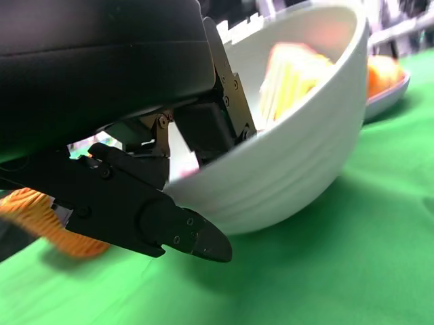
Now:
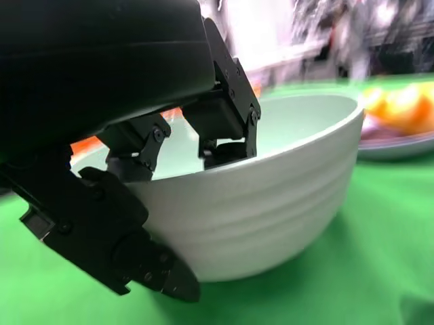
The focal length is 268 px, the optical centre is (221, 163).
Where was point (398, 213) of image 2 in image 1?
[384, 155]
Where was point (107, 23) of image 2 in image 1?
on the gripper
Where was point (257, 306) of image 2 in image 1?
[286, 269]
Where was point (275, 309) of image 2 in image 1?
[306, 264]
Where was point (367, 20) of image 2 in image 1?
hidden
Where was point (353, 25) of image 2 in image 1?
hidden
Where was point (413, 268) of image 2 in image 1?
[421, 184]
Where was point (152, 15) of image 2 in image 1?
on the gripper
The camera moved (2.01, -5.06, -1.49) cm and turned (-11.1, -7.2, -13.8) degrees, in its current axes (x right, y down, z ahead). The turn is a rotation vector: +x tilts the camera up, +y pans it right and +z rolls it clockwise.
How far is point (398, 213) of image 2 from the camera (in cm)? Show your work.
Match in image 1: (384, 155)
Lens distortion: small
Corrected for the turn = (384, 155) rotated by (11.1, 7.2, 13.8) degrees = (440, 147)
Parallax in y = 147 − 213 = -66 px
Pixels from centre = 147 − 163 = -16 px
Depth = (focal length × move down − pixels from centre × move ahead) / parallax = (268 × (-5.06) − (-16) × (-1.49)) / (-66) = (-1356.08 − 23.84) / (-66) = -1379.92 / (-66) = 20.9 cm
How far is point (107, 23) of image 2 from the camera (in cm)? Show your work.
Match in image 1: it moves with the camera, so can't triangulate
Estimated depth ≈ 5.0 cm
